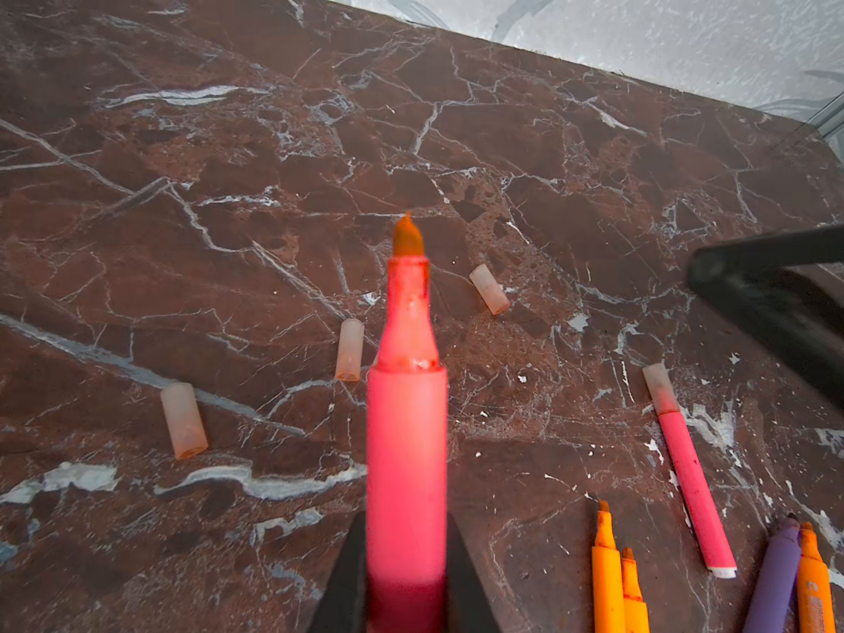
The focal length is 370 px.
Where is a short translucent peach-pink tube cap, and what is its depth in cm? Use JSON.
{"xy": [178, 396], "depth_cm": 20.2}
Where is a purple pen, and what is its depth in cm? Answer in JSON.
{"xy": [770, 601], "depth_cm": 23.1}
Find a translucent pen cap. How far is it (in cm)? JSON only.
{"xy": [665, 403], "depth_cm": 27.8}
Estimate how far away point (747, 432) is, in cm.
29.9
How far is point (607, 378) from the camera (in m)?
0.288
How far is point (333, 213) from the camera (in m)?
0.292
